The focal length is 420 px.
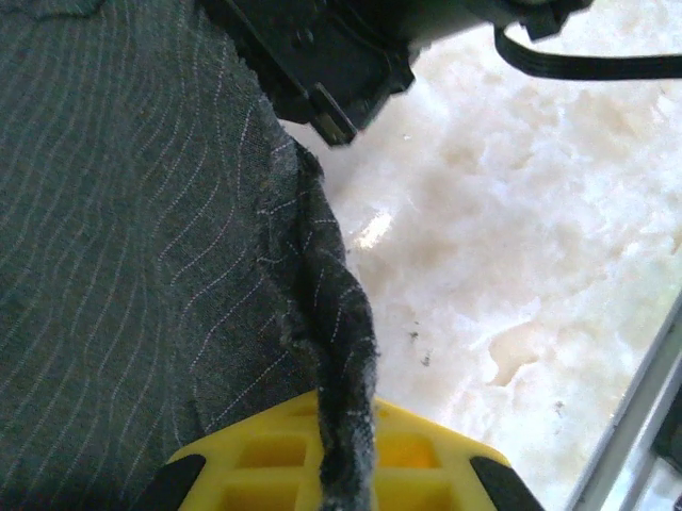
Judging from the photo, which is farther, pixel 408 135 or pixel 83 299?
pixel 408 135

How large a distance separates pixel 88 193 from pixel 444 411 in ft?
0.773

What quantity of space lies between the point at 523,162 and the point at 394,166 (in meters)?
0.092

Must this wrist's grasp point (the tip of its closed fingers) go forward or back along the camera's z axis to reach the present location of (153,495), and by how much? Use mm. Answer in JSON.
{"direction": "back", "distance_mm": 39}

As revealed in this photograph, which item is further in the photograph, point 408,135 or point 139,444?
point 408,135

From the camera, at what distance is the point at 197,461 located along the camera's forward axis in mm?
62

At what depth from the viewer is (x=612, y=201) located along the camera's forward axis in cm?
28.7

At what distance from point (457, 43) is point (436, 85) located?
0.040m

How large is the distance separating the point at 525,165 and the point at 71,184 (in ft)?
0.924

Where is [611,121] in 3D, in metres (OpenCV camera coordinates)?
(0.201, -0.100, 0.301)

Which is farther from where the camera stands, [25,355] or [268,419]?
[25,355]

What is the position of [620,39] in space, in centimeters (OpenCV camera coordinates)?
(22.0, -16.8, 31.8)

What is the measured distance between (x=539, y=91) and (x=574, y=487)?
260 mm

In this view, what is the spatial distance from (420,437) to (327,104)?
0.291ft

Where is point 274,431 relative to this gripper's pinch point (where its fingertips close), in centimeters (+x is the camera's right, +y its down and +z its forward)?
(-1.1, -0.5, -2.2)

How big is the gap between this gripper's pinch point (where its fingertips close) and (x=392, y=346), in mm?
155

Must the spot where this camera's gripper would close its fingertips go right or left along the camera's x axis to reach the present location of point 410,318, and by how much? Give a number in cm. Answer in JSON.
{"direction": "right", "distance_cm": 4.5}

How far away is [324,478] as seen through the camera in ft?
0.192

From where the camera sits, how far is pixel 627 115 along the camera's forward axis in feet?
0.998

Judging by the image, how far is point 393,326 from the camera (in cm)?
24.7

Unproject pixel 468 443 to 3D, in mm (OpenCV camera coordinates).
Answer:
(22, 30, 68)

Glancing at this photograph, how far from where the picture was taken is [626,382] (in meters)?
0.262

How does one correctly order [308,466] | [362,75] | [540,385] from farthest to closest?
1. [540,385]
2. [362,75]
3. [308,466]

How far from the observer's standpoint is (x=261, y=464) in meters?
0.072

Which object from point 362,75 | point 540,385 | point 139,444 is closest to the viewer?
point 362,75

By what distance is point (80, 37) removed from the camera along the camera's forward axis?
0.784 ft

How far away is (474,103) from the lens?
0.286 m
